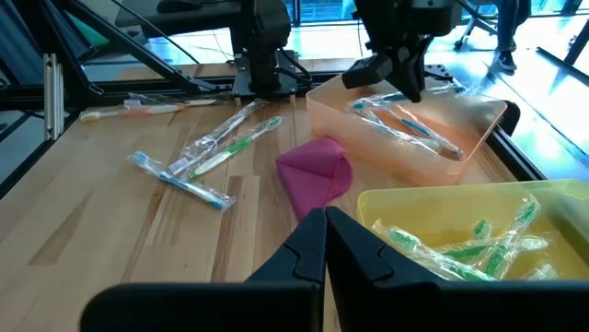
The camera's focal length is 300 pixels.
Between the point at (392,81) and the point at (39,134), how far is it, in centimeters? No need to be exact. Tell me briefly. The straight-line distance between the point at (39,134) and the point at (392,81) is 61 centimeters.
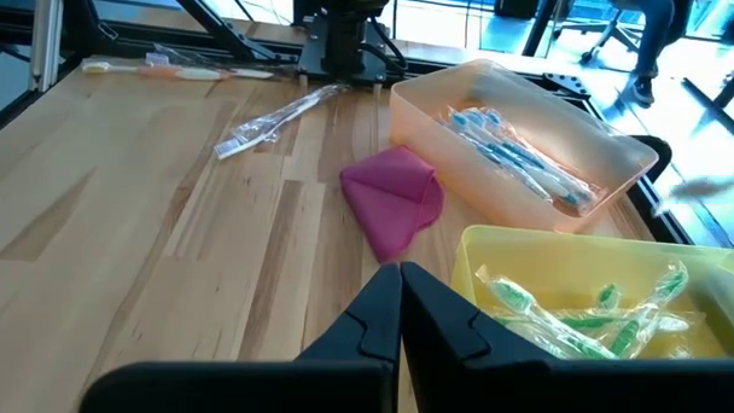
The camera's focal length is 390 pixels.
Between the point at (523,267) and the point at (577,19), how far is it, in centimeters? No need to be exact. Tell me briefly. The straight-line distance between the point at (577,19) and the point at (523,267) is 400 centimeters.
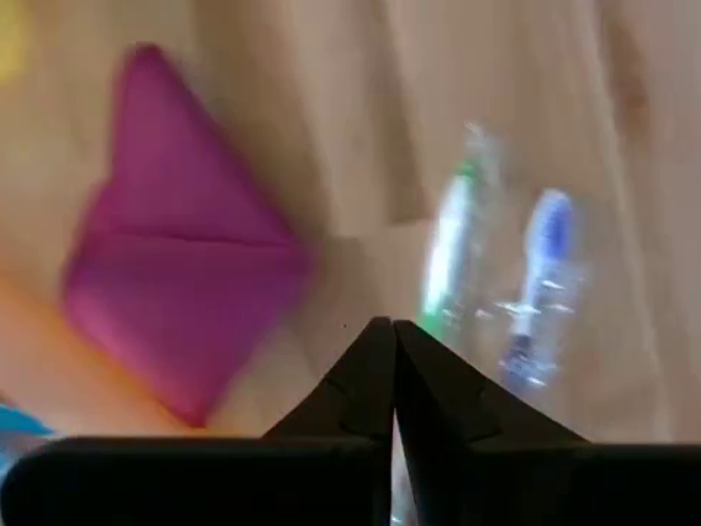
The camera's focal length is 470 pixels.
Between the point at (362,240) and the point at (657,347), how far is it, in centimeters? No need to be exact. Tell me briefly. The straight-line distance between the point at (657,347) and the point at (362,240) is 14 centimeters.
